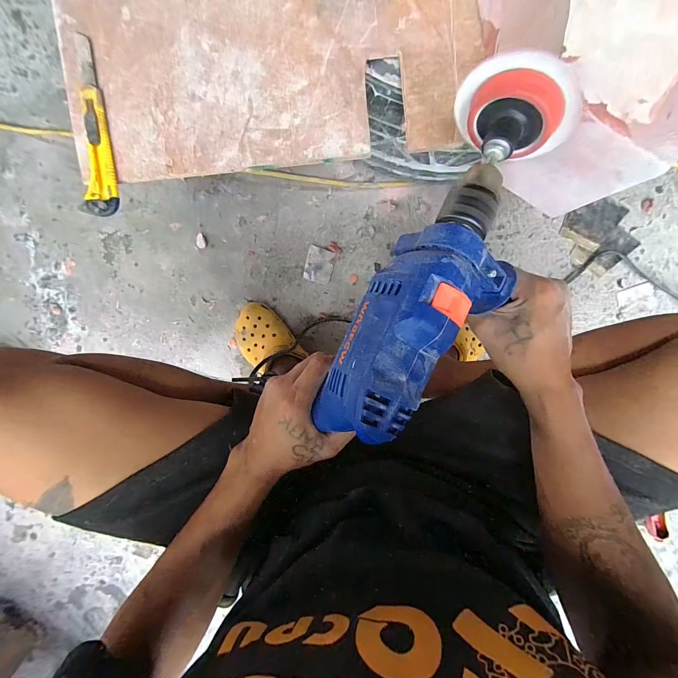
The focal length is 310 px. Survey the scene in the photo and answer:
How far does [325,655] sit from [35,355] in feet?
1.158

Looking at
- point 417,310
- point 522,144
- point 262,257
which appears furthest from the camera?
point 262,257

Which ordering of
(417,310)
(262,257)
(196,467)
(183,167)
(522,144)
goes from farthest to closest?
(262,257) > (183,167) > (196,467) > (522,144) > (417,310)

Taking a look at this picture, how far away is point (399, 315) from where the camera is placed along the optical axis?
0.222 metres

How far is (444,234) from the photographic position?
0.230 meters

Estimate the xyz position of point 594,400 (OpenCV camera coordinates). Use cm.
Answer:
(28.1, 6.8, 34.6)

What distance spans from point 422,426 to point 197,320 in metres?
0.536

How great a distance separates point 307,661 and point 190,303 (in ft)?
2.112

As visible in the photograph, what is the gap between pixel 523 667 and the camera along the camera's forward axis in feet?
0.592

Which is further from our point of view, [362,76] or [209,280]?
[209,280]

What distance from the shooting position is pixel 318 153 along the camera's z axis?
0.376 metres

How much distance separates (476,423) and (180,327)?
61.4cm

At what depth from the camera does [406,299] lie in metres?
0.223

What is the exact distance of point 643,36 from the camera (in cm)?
22.7

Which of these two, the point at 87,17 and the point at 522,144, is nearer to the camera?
the point at 522,144

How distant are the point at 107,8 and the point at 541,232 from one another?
752 mm

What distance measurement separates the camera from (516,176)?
331 mm

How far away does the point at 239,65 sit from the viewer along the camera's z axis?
37.1cm

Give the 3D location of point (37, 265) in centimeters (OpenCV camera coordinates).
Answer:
(-68.1, -16.5, 70.9)

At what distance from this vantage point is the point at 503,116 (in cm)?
25.4

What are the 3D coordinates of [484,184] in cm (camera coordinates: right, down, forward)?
(11.2, -11.9, 24.2)

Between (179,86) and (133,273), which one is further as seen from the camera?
(133,273)

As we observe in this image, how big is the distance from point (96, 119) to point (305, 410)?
17.01 inches
